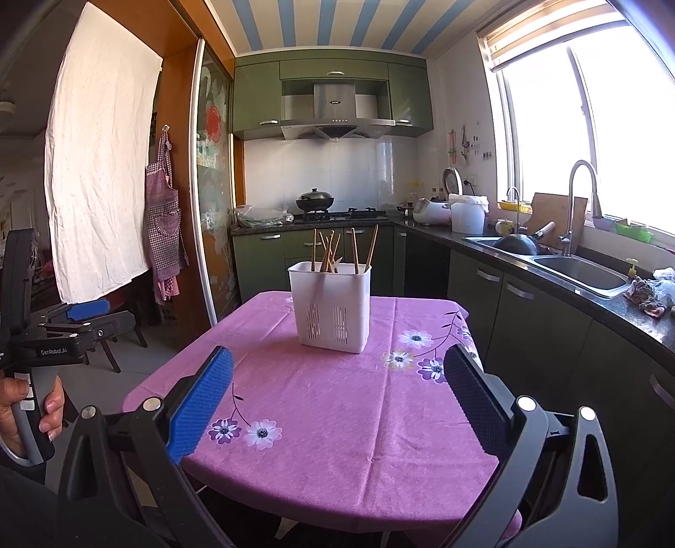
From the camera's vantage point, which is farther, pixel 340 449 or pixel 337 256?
pixel 337 256

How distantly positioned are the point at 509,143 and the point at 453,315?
1.514 meters

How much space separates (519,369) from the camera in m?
0.670

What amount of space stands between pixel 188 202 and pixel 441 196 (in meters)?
1.904

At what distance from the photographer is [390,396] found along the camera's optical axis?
1.181 feet

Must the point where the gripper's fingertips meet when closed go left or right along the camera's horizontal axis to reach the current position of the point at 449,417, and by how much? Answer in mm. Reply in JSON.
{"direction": "right", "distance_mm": 160}

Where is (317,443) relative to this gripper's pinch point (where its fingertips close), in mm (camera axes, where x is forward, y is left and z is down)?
(152, 23, 173)

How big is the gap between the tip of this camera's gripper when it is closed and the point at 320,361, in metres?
0.350

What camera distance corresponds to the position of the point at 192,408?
2.98 inches

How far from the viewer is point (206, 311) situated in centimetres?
147.1

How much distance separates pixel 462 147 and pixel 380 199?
98.8 centimetres

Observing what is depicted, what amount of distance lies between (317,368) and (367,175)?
2.302 m

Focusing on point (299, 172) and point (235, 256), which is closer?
point (235, 256)

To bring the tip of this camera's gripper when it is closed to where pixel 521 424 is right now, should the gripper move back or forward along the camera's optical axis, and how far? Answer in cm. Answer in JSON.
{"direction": "back", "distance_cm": 7.2}

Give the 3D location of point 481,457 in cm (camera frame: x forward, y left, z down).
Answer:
(22.5, -18.0, 22.0)

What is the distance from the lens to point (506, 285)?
0.759 metres

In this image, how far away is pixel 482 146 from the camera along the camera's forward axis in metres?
1.447

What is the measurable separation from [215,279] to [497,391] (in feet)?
5.747

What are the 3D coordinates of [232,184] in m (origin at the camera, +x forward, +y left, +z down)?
(1.975, 0.867, -0.788)

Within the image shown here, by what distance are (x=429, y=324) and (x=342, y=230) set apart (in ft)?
4.928

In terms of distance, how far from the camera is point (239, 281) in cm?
203.3

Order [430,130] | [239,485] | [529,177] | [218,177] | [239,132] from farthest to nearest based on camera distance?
[430,130]
[239,132]
[218,177]
[529,177]
[239,485]

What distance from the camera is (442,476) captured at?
212 millimetres

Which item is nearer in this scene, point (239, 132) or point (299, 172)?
point (239, 132)

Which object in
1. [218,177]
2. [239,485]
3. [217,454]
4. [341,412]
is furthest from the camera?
[218,177]

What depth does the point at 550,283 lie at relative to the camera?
1.772ft

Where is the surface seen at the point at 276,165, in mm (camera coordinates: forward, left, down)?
(2272, 557, -1079)
